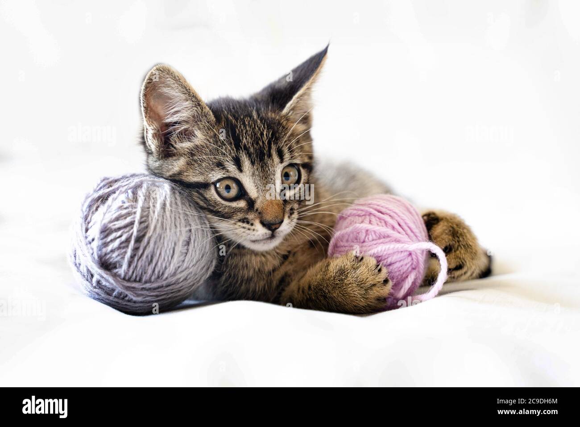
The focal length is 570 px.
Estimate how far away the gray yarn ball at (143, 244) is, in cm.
26.7
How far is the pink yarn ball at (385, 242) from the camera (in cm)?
29.2
